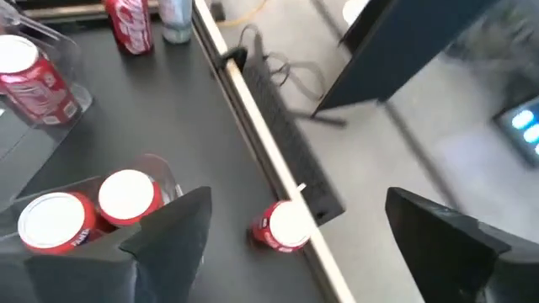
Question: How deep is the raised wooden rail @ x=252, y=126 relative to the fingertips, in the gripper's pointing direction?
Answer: 39.7 centimeters

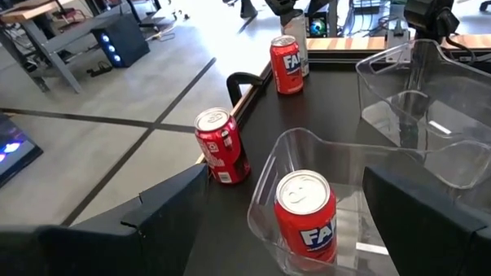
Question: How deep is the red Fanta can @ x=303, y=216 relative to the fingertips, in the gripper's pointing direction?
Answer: 10.9 centimeters

